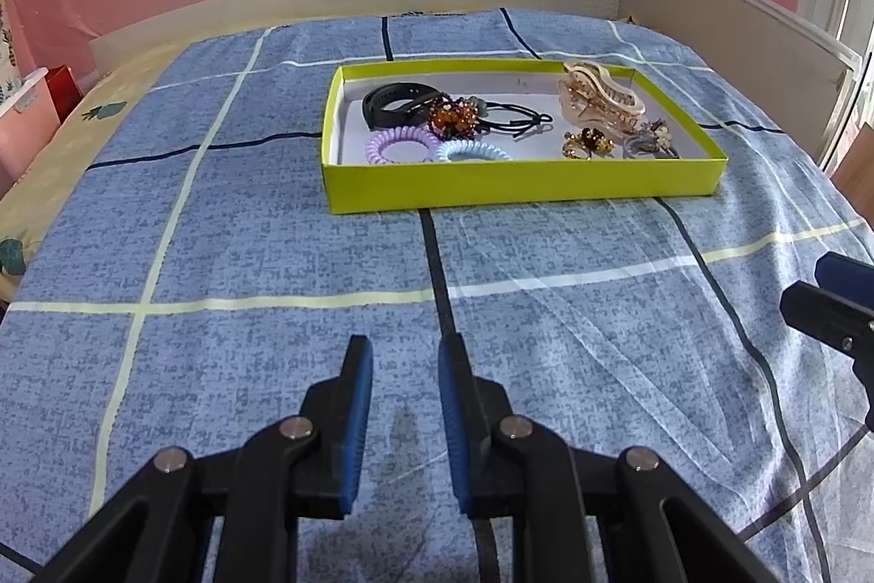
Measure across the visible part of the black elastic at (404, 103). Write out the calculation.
True size ≈ 5.2 cm
Opposite edges: (362, 109), (432, 100)
Size in pixels = √((432 - 362)² + (109 - 100)²) = 71 px
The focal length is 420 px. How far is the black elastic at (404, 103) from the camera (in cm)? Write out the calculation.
Distance = focal length · true size / size in pixels = 420 · 5.2 / 71 = 30.8 cm
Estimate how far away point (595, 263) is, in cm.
20.9
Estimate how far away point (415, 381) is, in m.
0.167
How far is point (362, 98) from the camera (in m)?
0.338
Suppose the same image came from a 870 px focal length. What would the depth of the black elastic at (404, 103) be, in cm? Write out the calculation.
Distance = focal length · true size / size in pixels = 870 · 5.2 / 71 = 63.7 cm
